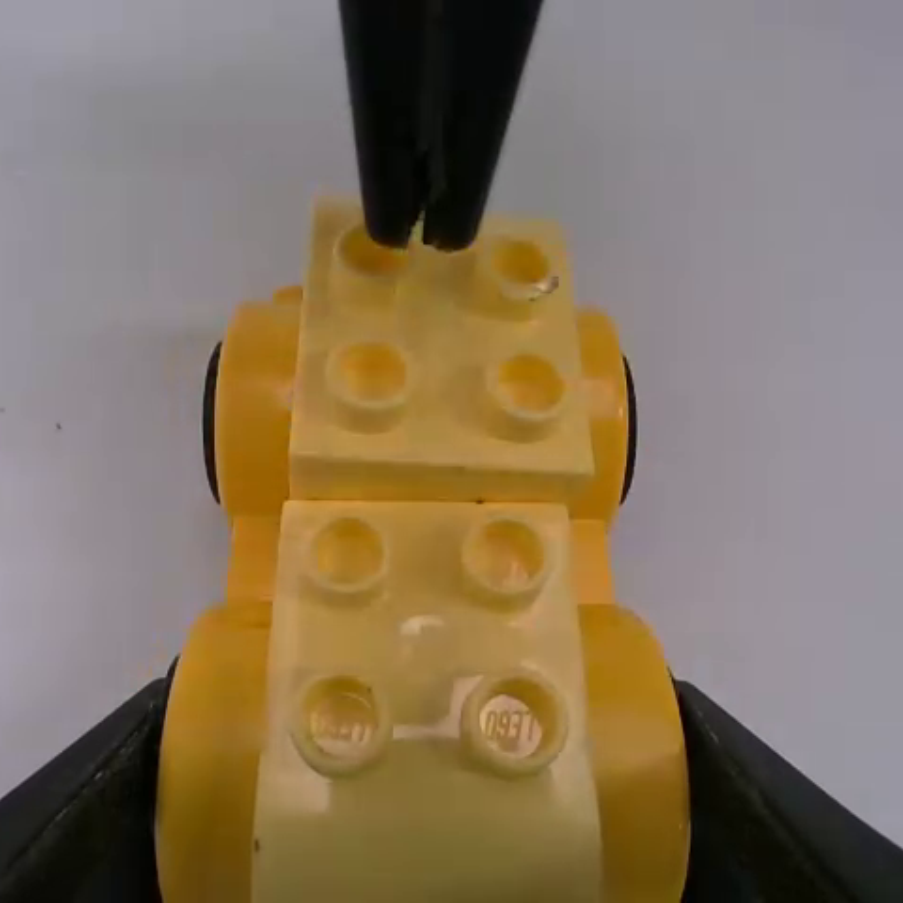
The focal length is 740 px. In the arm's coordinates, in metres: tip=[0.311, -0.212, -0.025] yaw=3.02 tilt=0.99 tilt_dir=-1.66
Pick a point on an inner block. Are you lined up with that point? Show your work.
Inner block: at (429, 631)
Spot straight below the gripper: (413, 725)
Gap right in the image ≈ 0.003 m
Gap up in the image ≈ 0.003 m
Image right, in the arm's axes = (cos(yaw), sin(yaw)) = (cos(3.02), sin(3.02)) = (-0.993, 0.121)
Image up, in the arm's axes = (-sin(yaw), cos(yaw)) = (-0.121, -0.993)
Move = gap right × image right + gap up × image up = 0.003 × (-0.993, 0.121) + 0.003 × (-0.121, -0.993) = (-0.003, -0.003) m
New position = tip + move = (0.311, -0.212) + (-0.003, -0.003) = (0.308, -0.215) m
Length of the move = √((-0.003)² + (-0.003)²) = 0.004 m
Lined up (within 0.02 m)? 0.004 < 0.02, so yes
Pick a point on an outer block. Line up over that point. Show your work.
Outer block: at (441, 360)
Spot straight below the gripper: (413, 725)
Gap right in the image ≈ 0.005 m
Gap up in the image ≈ 0.034 m
Image right, in the arm's axes = (cos(yaw), sin(yaw)) = (cos(3.02), sin(3.02)) = (-0.993, 0.121)
Image up, in the arm's axes = (-sin(yaw), cos(yaw)) = (-0.121, -0.993)
Move = gap right × image right + gap up × image up = 0.005 × (-0.993, 0.121) + 0.034 × (-0.121, -0.993) = (-0.009, -0.033) m
New position = tip + move = (0.311, -0.212) + (-0.009, -0.033) = (0.302, -0.245) m
Length of the move = √((-0.009)² + (-0.033)²) = 0.034 m
Already lined up (within 0.02 m)? 0.034 ≥ 0.02, so no
